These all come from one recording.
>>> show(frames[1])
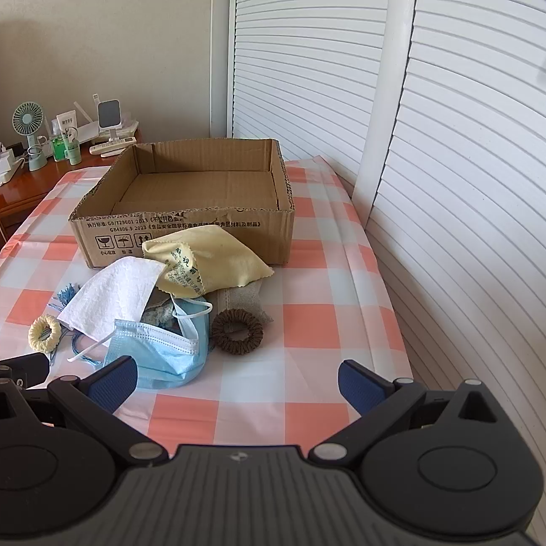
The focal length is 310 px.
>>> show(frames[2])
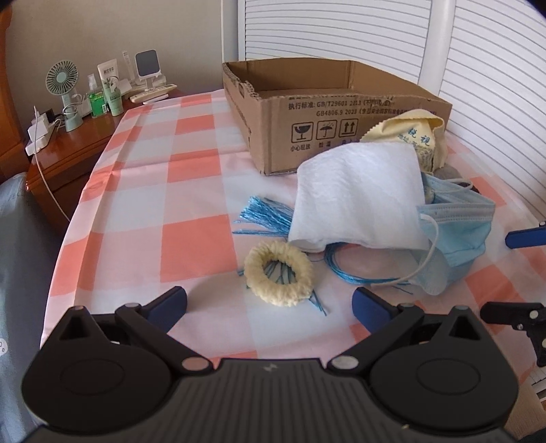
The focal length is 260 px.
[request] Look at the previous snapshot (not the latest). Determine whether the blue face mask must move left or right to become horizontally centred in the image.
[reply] right
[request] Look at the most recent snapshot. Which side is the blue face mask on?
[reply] right
